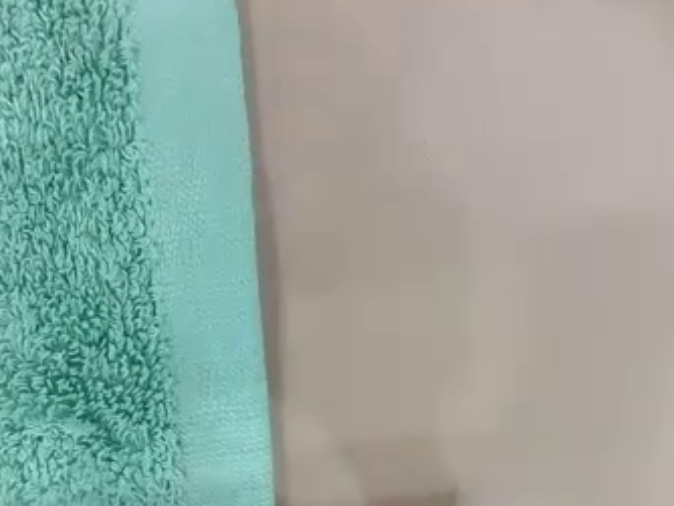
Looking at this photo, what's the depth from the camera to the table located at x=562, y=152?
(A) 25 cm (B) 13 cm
B
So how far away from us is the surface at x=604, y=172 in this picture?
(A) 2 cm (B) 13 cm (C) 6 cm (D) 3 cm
B
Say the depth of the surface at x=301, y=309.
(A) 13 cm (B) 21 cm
A
